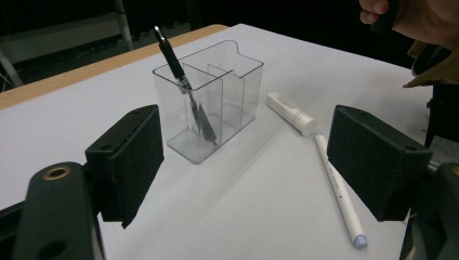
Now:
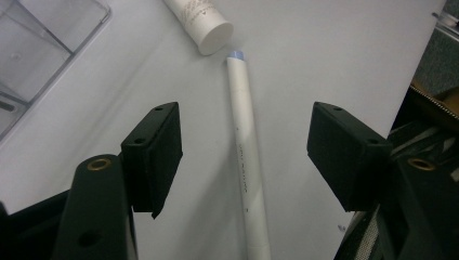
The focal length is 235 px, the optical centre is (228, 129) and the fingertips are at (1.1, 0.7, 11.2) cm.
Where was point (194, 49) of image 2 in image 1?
[296, 133]
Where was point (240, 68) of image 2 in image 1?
[324, 138]
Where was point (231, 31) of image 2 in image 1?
[316, 124]
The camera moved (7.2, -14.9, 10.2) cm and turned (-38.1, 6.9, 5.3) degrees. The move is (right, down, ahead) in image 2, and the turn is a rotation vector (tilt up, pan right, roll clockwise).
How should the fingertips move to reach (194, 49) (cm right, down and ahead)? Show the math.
In image 1: (296, 133)
Lens distortion: small
Corrected for the turn = (296, 133) rotated by (38.1, -6.9, -5.3) degrees = (270, -53)
Parallax in y = -53 - 49 = -102 px
Pixels from centre = -53 - 129 = -182 px
Depth = (focal length * move down - pixels from centre * move ahead) / parallax = (235 * (-14.9) - (-182) * 10.2) / (-102) = (-3501.5 - (-1856.4)) / (-102) = -1645.1 / (-102) = 16.1 cm
Right of the camera = (x - centre x) * depth / focal length = (194 - 228) * 16.1 / 235 = -2.3 cm
Down from the camera = (y - centre y) * depth / focal length = (49 - 129) * 16.1 / 235 = -5.5 cm
Offset = (right, down, depth) - fingertips = (-2.3, -5.5, 16.1) - (1.1, 0.7, 11.2) = (-3.4, -6.2, 4.9) cm
Is that point where the fingertips would close? no
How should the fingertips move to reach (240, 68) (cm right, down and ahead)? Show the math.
In image 1: (324, 138)
Lens distortion: small
Corrected for the turn = (324, 138) rotated by (38.1, -6.9, -5.3) degrees = (302, -48)
Parallax in y = -48 - 68 = -116 px
Pixels from centre = -48 - 129 = -177 px
Depth = (focal length * move down - pixels from centre * move ahead) / parallax = (235 * (-14.9) - (-177) * 10.2) / (-116) = (-3501.5 - (-1805.4)) / (-116) = -1696.1 / (-116) = 14.6 cm
Right of the camera = (x - centre x) * depth / focal length = (240 - 228) * 14.6 / 235 = 0.7 cm
Down from the camera = (y - centre y) * depth / focal length = (68 - 129) * 14.6 / 235 = -3.8 cm
Offset = (right, down, depth) - fingertips = (0.7, -3.8, 14.6) - (1.1, 0.7, 11.2) = (-0.4, -4.5, 3.4) cm
Is that point where the fingertips would close? no
